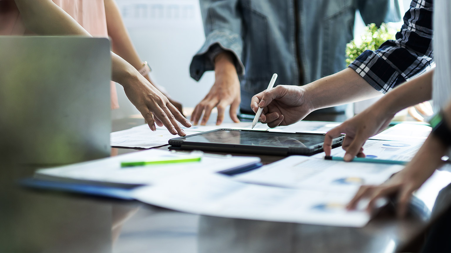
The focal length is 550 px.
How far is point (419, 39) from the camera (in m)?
1.227
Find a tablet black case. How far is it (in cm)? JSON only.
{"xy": [251, 148], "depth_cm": 94.5}
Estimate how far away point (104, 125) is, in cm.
85.2
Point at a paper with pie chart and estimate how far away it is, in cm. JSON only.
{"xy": [319, 173], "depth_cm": 75.9}
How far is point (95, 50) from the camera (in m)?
0.825
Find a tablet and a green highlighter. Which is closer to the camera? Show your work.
Tablet: at (254, 143), depth ≈ 98.3 cm
Green highlighter: at (161, 161), depth ≈ 77.9 cm
Comparison: 77.9 < 98.3
Closer to the camera: green highlighter
